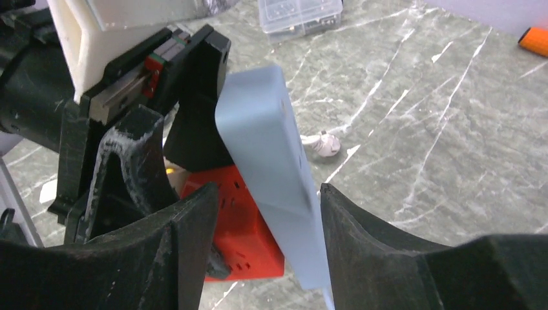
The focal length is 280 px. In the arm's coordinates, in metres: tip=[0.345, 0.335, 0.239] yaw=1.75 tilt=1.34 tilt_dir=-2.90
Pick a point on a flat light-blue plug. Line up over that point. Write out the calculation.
Flat light-blue plug: at (269, 174)
Spot straight below the gripper: (268, 188)
Error right in the picture ≈ 0.007 m
Error up in the picture ≈ -0.002 m
Picture right, in the arm's axes = (cos(yaw), sin(yaw)) = (cos(1.75), sin(1.75)) = (-0.178, 0.984)
Picture up, in the arm's axes = (-sin(yaw), cos(yaw)) = (-0.984, -0.178)
Move = error right × picture right + error up × picture up = 0.007 × (-0.178, 0.984) + (-0.002) × (-0.984, -0.178) = (0.001, 0.007) m
Target = tip + move = (0.345, 0.335) + (0.001, 0.007) = (0.346, 0.342) m
Distance to move = √(0.001² + 0.007²) = 0.007 m
Lined up to begin with (within 0.02 m)? 0.007 < 0.02, so yes
